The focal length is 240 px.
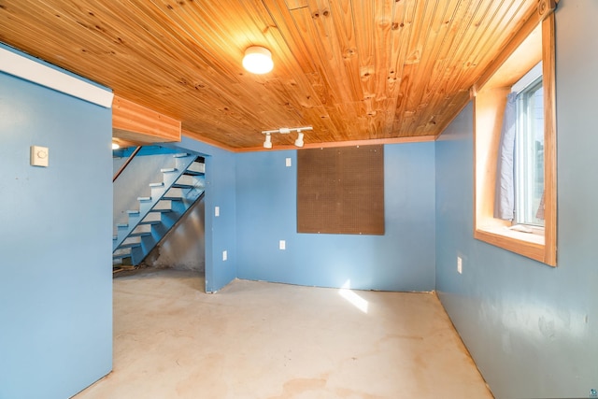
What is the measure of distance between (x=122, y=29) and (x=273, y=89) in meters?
0.92

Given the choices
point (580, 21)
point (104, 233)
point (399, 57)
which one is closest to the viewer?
point (580, 21)

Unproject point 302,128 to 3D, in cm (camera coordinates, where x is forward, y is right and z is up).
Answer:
(276, 4, 81)

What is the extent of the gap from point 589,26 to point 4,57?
2.54 metres

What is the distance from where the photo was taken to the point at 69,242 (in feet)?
5.12

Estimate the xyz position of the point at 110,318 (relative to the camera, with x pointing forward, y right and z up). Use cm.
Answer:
(181, -140, -88)

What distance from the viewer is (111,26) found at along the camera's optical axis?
1157 millimetres

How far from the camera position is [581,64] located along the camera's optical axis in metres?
0.84

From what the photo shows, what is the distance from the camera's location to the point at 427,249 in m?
3.24

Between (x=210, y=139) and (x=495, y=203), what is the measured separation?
3098mm

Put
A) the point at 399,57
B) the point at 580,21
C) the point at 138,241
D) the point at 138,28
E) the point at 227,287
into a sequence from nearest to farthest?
the point at 580,21, the point at 138,28, the point at 399,57, the point at 227,287, the point at 138,241

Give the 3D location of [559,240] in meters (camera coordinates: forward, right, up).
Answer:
(0.95, 1.01, -0.16)

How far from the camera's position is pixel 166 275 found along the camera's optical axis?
422 centimetres

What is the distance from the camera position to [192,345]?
6.91ft

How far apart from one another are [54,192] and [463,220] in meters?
2.99

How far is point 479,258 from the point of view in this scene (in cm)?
174

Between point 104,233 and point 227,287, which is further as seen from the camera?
point 227,287

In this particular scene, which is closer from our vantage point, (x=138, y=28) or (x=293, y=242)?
(x=138, y=28)

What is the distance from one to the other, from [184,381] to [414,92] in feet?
8.88

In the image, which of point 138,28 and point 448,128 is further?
point 448,128

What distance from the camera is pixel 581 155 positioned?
84 cm

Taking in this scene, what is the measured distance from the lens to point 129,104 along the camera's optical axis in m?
2.04

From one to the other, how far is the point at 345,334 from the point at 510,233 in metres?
1.56
